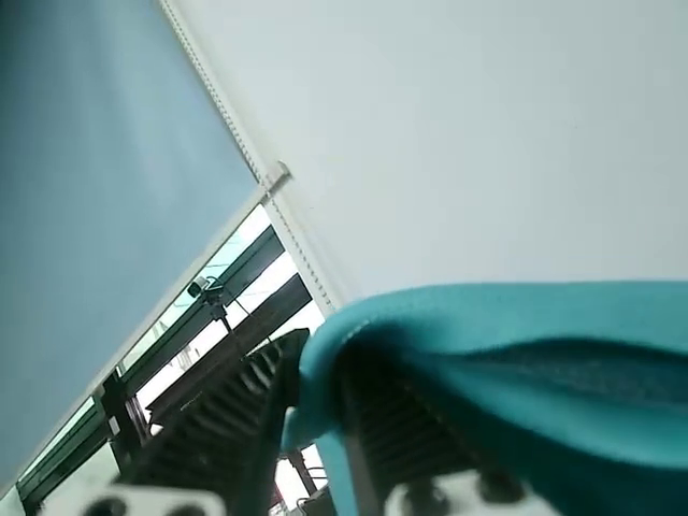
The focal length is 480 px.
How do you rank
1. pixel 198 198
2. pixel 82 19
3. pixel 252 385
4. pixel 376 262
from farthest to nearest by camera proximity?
pixel 82 19
pixel 198 198
pixel 376 262
pixel 252 385

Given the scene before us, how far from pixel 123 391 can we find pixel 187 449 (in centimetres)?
146.8

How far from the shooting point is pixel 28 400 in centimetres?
140.1

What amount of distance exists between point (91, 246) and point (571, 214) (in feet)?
3.53

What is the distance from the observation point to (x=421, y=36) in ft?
2.02

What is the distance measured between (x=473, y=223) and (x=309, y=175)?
263 mm

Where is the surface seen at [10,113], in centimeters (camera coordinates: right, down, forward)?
(-92.0, -40.5, 134.2)

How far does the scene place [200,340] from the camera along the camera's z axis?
4.098ft

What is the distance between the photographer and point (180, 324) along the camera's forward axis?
1.29m

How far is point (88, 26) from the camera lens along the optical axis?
1.12 meters

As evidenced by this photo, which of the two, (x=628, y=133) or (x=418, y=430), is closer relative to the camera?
(x=418, y=430)

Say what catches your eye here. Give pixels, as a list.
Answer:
- window blind (97, 214)

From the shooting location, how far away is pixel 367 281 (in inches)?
26.55

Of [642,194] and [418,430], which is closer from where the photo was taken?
[418,430]

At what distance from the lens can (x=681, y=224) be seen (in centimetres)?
47.2

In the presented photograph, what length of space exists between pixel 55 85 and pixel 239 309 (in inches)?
28.56

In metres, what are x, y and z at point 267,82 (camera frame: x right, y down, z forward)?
(-0.119, -0.279, 0.765)

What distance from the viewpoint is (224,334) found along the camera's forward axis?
1.20m
